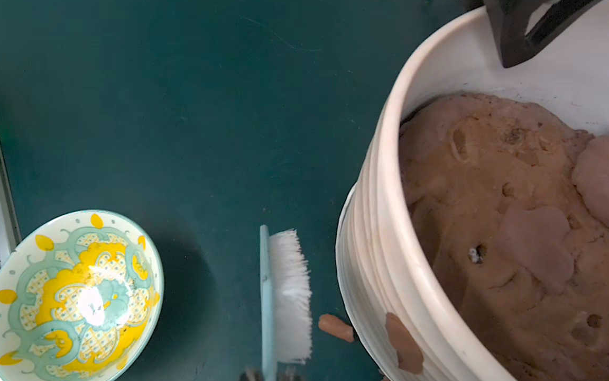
**Question:** Looking at this photo, is pixel (285,7) or pixel (35,363) farther from where the picture was taken?
**Answer:** pixel (285,7)

**Question:** Locate a yellow dish with one point. It may not be in the frame, in which case answer can't see it.
**Answer:** (73,305)

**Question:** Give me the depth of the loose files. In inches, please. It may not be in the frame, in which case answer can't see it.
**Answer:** can't see it

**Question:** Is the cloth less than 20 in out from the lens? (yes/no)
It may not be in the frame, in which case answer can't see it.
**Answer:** can't see it

